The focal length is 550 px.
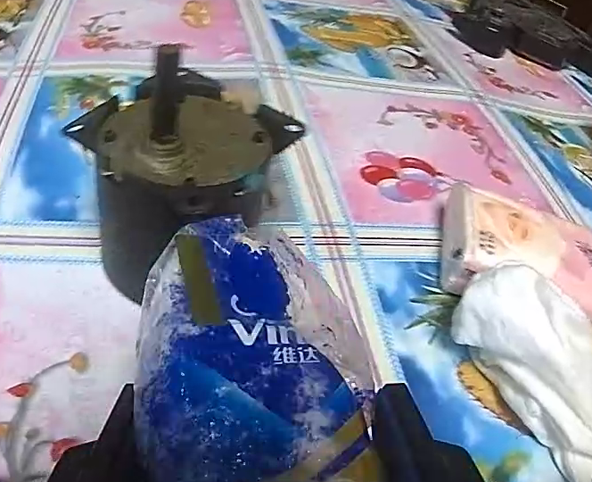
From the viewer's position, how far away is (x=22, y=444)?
0.14 m

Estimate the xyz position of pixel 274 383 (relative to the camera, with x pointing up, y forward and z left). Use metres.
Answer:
(-0.024, 0.092, 0.004)

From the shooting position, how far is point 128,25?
13.14 inches

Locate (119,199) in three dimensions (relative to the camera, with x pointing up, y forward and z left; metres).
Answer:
(0.012, 0.152, 0.050)

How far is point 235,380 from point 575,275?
0.17 m

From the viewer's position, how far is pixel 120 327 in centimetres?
17.2

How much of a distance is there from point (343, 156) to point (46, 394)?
0.576ft

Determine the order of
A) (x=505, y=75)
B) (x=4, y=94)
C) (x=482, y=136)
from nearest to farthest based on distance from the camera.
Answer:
(x=4, y=94)
(x=482, y=136)
(x=505, y=75)

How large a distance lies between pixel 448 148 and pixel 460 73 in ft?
0.39

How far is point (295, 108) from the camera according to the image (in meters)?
0.29

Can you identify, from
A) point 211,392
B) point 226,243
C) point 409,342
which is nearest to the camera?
point 211,392

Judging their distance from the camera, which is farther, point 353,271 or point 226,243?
point 353,271

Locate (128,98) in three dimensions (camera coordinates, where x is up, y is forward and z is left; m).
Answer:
(0.074, 0.268, 0.086)

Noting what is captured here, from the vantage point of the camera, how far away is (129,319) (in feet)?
0.57

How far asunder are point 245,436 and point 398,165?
205mm

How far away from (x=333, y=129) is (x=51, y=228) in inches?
5.97

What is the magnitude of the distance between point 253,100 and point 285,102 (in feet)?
0.06

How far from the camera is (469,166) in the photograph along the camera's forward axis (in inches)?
11.30

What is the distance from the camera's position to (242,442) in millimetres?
87

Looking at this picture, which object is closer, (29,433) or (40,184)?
(29,433)

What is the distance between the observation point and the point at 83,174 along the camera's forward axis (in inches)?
8.63

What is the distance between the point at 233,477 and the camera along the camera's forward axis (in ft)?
0.28
